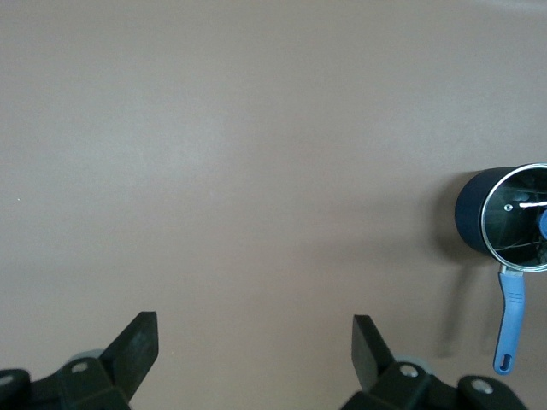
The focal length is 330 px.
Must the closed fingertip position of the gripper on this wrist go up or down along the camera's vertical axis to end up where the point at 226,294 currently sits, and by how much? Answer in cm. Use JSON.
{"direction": "down", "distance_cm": 9.7}

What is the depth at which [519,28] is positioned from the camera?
1.868 feet

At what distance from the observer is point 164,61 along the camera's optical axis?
22.51 inches

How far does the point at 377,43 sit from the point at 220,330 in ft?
1.94

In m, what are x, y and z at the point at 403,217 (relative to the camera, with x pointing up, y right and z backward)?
(-0.016, 0.232, -0.601)

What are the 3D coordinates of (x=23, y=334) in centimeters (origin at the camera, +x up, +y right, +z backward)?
(-23.8, -47.8, -62.2)

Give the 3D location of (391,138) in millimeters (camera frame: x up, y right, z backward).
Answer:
(124, 204, -587)

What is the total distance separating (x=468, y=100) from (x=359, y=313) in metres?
0.43

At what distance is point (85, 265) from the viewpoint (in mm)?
609

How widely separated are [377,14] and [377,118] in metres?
0.17

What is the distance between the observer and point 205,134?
0.58 m

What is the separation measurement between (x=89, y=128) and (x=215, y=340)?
0.45 metres

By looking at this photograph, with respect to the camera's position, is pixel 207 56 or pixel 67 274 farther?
pixel 67 274

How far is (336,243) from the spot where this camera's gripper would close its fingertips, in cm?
45.8

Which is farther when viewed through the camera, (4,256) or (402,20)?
(4,256)

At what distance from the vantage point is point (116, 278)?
24.09 inches

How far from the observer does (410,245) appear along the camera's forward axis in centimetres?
60.7

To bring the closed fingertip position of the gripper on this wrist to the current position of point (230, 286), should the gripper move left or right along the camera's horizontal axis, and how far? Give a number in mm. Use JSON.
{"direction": "left", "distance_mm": 75}

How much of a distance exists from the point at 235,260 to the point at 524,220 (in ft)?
1.68

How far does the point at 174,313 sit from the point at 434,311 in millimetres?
489

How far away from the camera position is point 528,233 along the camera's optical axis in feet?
1.87

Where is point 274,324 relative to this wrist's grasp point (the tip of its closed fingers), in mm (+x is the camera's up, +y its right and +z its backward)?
(-155, 8, -457)

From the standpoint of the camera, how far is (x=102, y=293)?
24.19 inches

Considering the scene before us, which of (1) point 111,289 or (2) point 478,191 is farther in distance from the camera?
(1) point 111,289

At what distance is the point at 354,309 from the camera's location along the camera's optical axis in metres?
0.62
